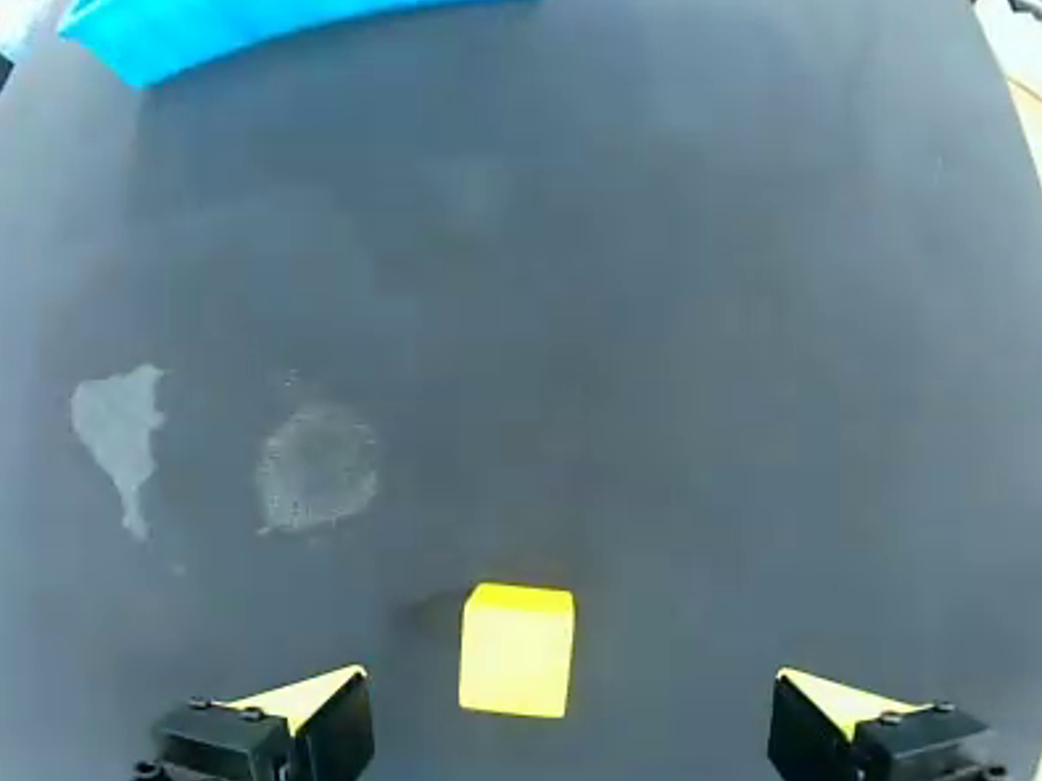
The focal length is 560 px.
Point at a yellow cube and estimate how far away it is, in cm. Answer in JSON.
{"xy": [518, 629], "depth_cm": 14.5}
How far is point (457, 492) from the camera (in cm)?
17.4
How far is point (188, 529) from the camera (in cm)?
17.2
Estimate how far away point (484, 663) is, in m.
0.14
